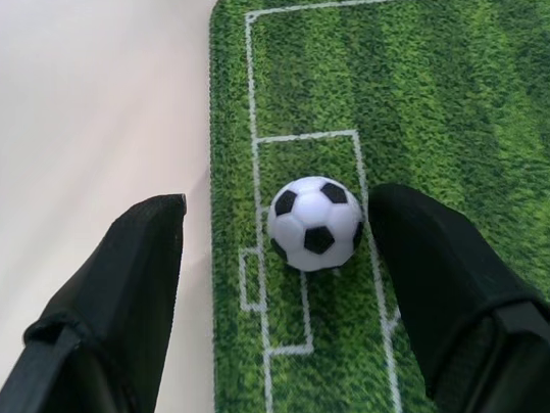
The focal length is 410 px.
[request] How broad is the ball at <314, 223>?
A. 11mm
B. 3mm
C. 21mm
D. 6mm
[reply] C. 21mm
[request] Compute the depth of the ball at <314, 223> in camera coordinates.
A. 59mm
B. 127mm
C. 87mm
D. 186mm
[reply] C. 87mm
